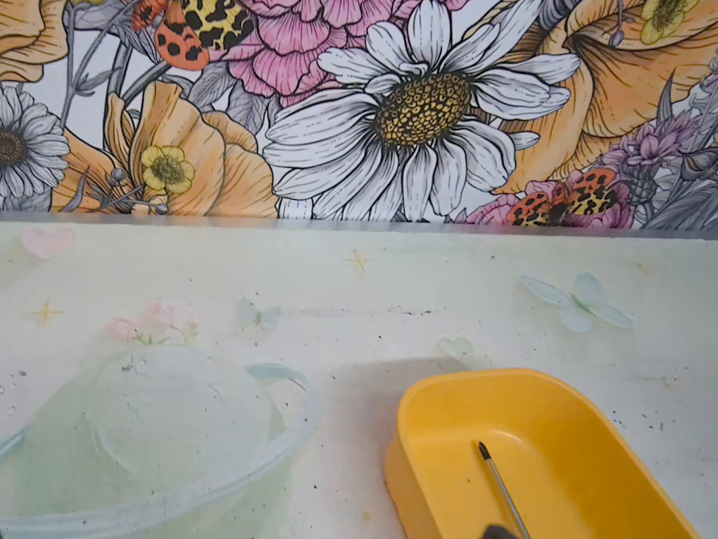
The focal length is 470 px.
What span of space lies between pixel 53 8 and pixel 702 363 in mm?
717

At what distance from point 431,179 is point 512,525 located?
1.234 ft

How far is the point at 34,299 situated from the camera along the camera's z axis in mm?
382

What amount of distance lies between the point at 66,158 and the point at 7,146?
0.193 feet

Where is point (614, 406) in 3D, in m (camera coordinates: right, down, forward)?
(0.226, 0.120, 0.504)

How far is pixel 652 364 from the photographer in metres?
0.56

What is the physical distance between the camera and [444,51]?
527 mm

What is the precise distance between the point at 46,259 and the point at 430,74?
435 mm

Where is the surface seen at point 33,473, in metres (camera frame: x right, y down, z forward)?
(-0.225, 0.133, 0.283)

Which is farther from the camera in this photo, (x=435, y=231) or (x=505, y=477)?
(x=435, y=231)

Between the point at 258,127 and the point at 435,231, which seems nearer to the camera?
the point at 258,127

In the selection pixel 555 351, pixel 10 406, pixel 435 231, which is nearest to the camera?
pixel 10 406

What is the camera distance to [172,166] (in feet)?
1.65

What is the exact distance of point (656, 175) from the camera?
743 mm

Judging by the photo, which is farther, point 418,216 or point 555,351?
point 418,216

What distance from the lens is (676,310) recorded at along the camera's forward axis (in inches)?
25.51

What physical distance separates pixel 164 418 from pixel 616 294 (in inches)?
21.19

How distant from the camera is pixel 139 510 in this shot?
0.29 metres

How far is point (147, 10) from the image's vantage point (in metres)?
0.41

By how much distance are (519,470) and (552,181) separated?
0.40 m

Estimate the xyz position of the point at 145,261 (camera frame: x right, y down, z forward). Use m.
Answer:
(-0.222, -0.008, 0.456)

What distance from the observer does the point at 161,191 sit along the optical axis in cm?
51.9

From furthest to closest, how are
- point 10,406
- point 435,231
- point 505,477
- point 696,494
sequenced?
point 435,231 > point 696,494 > point 505,477 > point 10,406
